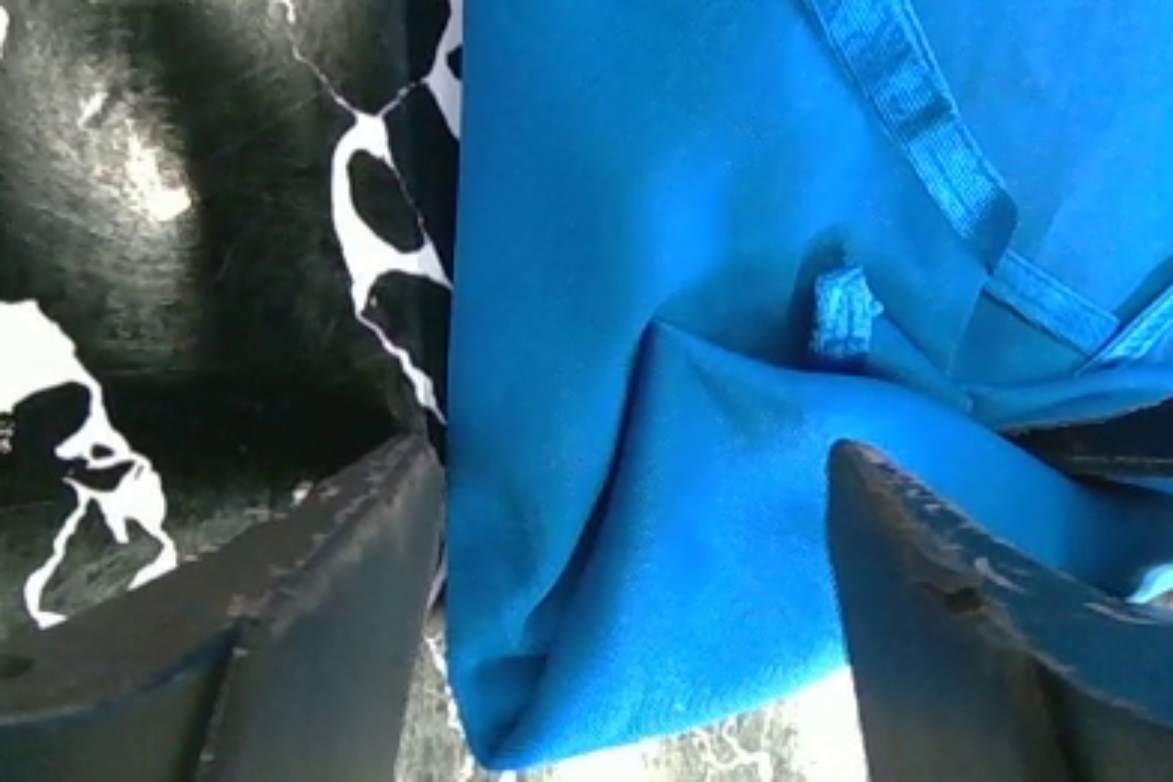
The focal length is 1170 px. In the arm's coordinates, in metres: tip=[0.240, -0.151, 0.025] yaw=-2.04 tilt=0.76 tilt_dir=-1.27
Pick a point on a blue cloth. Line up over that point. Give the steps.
Blue cloth: at (1007, 7)
Spot straight below the gripper: (628, 466)
Offset right in the image ≈ 0.080 m
Offset up in the image ≈ 0.052 m
Image right, in the arm's axes = (cos(yaw), sin(yaw)) = (cos(-2.04), sin(-2.04)) = (-0.452, -0.892)
Image up, in the arm's axes = (-sin(yaw), cos(yaw)) = (0.892, -0.452)
Move = offset right × image right + offset up × image up = 0.080 × (-0.452, -0.892) + 0.052 × (0.892, -0.452) = (0.010, -0.095) m
Goal = tip + move = (0.240, -0.151) + (0.010, -0.095) = (0.250, -0.246) m
Length of the move = √(0.010² + (-0.095)²) = 0.096 m
Already lined up (within 0.02 m)? 0.096 ≥ 0.02, so no
